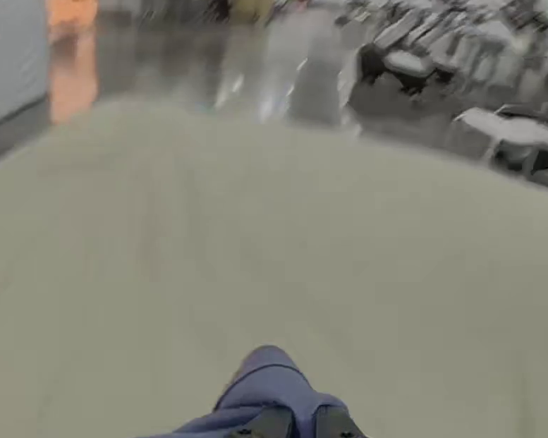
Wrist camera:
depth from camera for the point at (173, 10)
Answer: Somewhere near 598.1 cm.
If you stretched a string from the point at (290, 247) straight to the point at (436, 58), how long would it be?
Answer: Roughly 476.6 cm.
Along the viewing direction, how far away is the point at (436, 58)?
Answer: Close to 437.0 cm.
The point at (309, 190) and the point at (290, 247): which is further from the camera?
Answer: The point at (309, 190) is deeper.
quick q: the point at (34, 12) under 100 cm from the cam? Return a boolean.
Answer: false
